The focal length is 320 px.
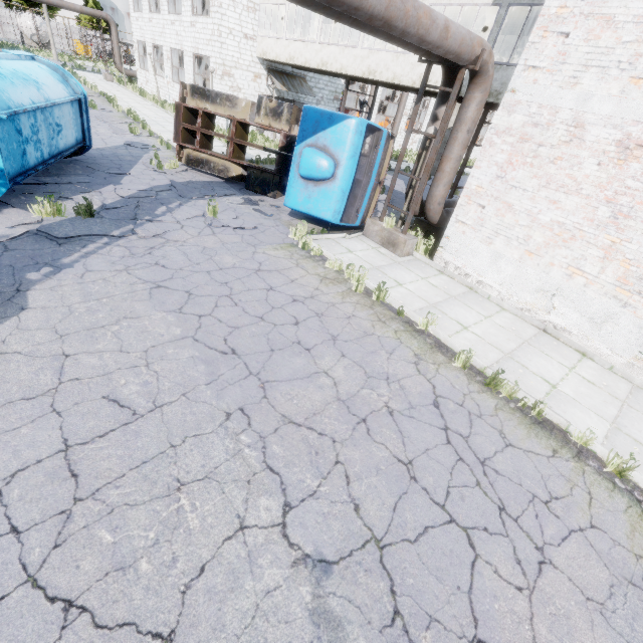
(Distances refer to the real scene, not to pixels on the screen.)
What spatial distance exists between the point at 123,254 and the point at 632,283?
1081 cm

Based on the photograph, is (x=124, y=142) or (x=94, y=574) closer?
(x=94, y=574)

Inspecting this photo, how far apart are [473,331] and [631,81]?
5409 mm

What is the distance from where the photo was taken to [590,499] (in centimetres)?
438

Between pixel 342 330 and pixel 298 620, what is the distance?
437cm

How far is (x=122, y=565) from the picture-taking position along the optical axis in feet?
9.45

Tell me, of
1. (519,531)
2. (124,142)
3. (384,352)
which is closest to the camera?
(519,531)

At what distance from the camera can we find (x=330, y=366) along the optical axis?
216 inches

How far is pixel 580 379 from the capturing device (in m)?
6.64

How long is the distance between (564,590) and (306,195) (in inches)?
375

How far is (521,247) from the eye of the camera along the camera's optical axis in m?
8.08

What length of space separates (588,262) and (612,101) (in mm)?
3111

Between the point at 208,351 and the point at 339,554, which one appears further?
the point at 208,351

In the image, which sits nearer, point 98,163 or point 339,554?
point 339,554

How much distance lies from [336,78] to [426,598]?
30.6 meters

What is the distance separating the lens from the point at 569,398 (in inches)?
237

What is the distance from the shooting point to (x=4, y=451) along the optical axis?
11.3 feet

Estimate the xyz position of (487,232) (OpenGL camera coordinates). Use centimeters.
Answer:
(446, 238, -862)

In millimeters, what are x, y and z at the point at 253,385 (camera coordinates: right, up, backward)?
(-1017, -957, -4820)

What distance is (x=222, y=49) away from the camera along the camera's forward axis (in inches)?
768

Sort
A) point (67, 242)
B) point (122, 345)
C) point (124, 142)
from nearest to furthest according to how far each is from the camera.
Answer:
point (122, 345), point (67, 242), point (124, 142)

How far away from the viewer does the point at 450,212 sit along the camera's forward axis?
1085cm

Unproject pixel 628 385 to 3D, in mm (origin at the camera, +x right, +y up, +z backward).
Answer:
(6500, -1351, -6809)
